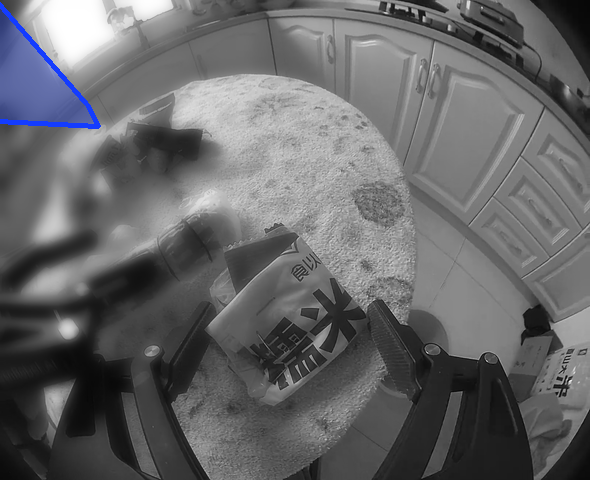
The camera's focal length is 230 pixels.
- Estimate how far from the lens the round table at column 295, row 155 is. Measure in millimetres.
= 179
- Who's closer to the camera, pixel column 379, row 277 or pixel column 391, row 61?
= pixel column 379, row 277
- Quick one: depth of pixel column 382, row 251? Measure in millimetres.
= 130
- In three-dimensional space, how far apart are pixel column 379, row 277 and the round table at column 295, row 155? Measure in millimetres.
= 117
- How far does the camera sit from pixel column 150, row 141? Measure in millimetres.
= 179
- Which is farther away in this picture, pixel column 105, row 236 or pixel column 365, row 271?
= pixel column 105, row 236
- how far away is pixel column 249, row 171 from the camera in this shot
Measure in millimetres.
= 176
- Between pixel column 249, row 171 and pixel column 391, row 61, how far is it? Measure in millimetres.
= 797
